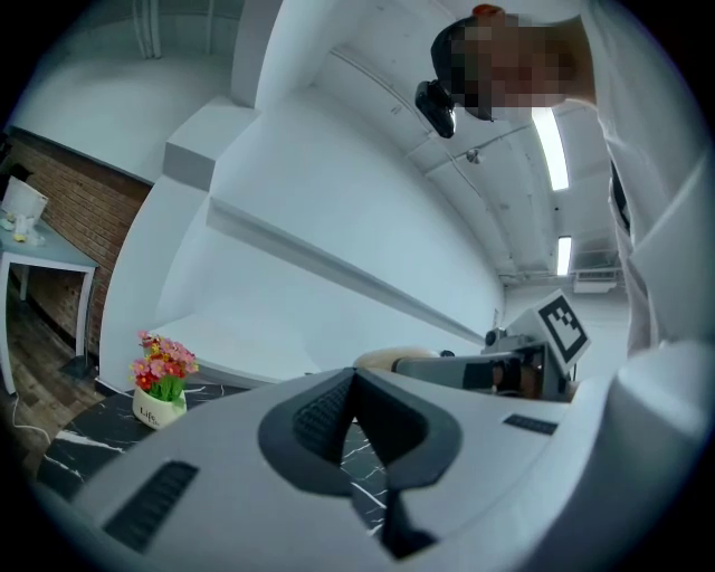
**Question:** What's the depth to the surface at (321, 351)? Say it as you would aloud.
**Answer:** One hundred twenty-eight centimetres

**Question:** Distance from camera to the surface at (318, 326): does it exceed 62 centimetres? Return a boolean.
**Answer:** True

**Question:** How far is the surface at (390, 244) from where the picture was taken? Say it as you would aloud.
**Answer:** One hundred forty-eight centimetres

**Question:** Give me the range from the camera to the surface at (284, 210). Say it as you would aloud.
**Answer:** One hundred one centimetres

